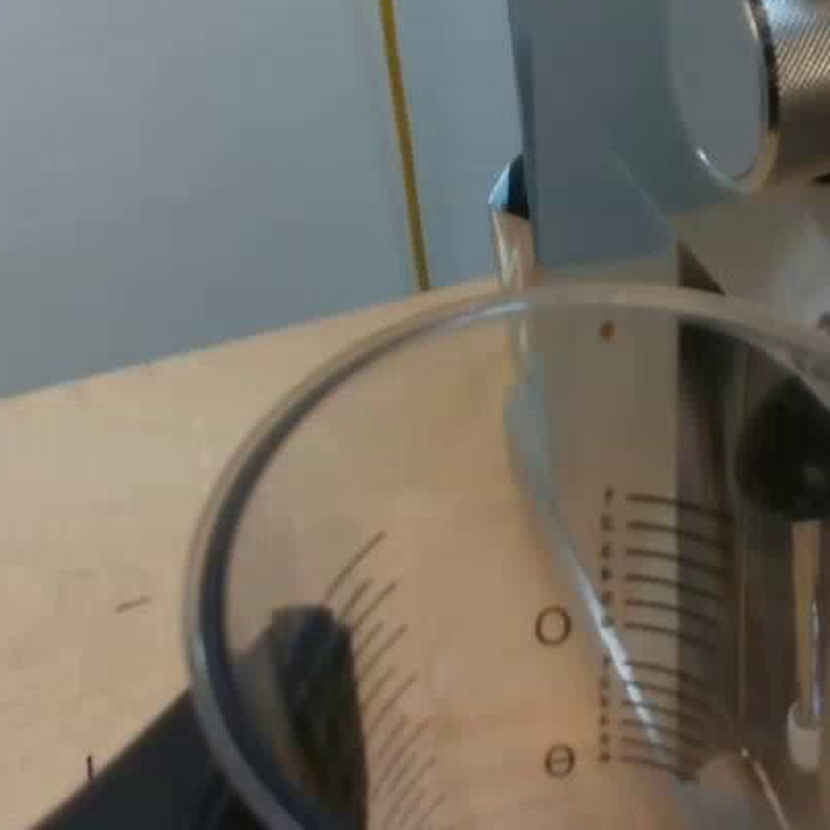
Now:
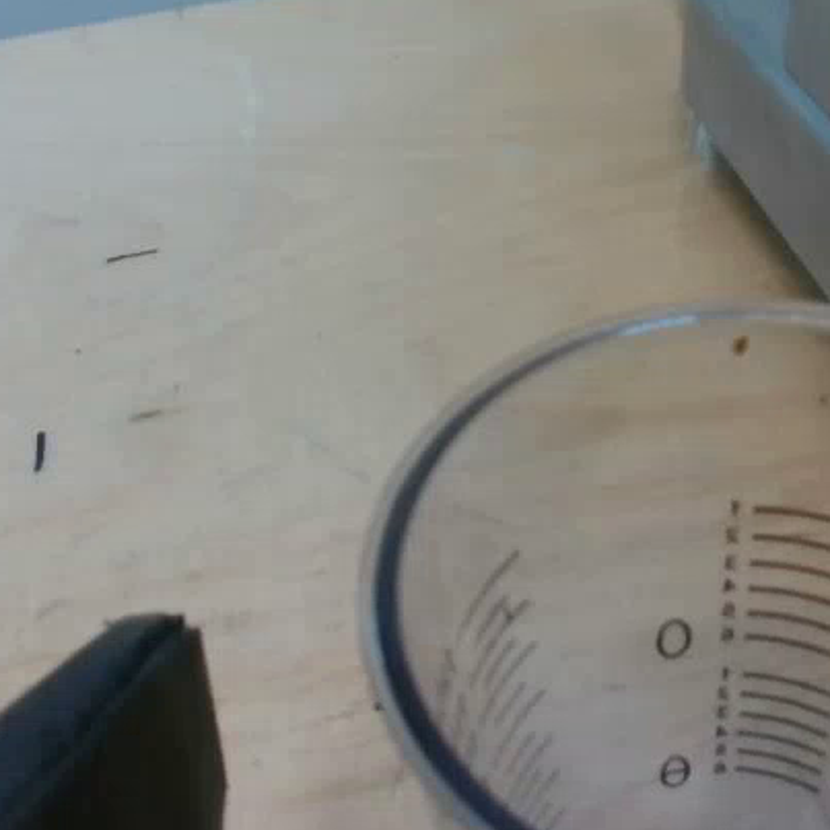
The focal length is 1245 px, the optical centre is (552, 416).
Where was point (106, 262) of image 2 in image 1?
[117, 609]
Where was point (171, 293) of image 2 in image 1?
[163, 635]
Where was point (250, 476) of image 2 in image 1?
hidden
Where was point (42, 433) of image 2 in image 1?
[90, 757]
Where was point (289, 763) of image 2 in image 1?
out of view
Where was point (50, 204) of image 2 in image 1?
[72, 558]
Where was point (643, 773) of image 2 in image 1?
out of view
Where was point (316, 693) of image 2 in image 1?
out of view
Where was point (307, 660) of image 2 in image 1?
out of view
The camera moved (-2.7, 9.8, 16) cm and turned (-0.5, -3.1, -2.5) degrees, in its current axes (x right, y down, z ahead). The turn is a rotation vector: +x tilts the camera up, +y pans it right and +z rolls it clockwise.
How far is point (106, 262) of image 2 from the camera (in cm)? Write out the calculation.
In image 1: (117, 609)
Lens distortion: small
Without the rotation = (117, 609) rotated by (0.5, 3.1, 2.5) degrees = (184, 577)
Shift in y = 577 - 262 = 315 px
Pixels from centre = 577 - 416 = 161 px
Depth = (focal length · move down - pixels from centre · move ahead) / shift = (1245 · 9.8 - 161 · 16) / 315 = (12201 - 2576) / 315 = 9625 / 315 = 30.6 cm
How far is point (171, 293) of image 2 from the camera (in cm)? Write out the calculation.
In image 1: (163, 635)
Lens distortion: small
Without the rotation = (163, 635) rotated by (0.5, 3.1, 2.5) degrees = (228, 605)
Shift in y = 605 - 293 = 312 px
Pixels from centre = 605 - 416 = 189 px
Depth = (focal length · move down - pixels from centre · move ahead) / shift = (1245 · 9.8 - 189 · 16) / 312 = (12201 - 3024) / 312 = 9177 / 312 = 29.4 cm
